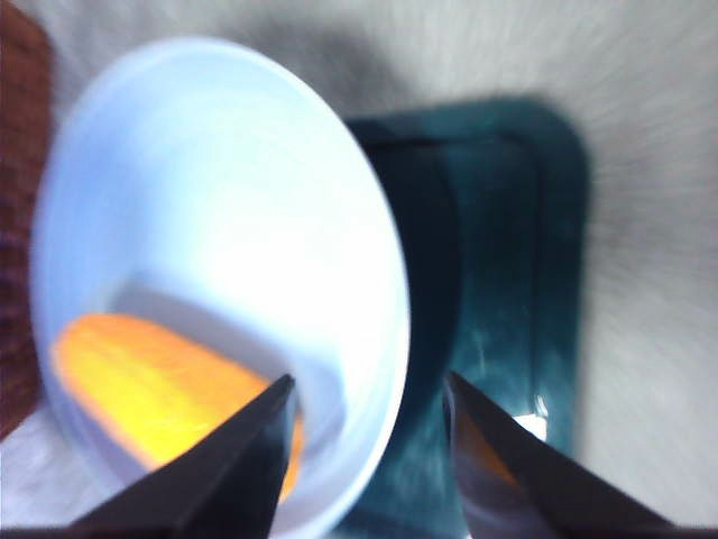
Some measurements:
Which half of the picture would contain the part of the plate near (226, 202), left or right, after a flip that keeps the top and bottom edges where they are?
right

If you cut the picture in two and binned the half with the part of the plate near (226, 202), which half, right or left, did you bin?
left

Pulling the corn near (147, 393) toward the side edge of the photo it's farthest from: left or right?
right

